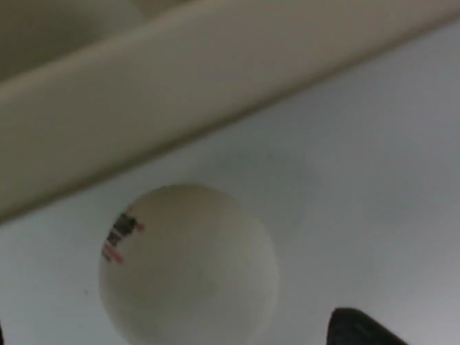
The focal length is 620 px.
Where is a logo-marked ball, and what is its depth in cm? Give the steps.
Location: (188, 274)
Edges: (98, 275), (279, 275)
Size in the image = 279 - 98 = 181 px
True size ≈ 3.8 cm
Distance = focal length * true size / size in the image = 620 * 3.8 / 181 = 13.0 cm
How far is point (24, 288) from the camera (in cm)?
15.8
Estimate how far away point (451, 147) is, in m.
0.164
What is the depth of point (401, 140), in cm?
16.3
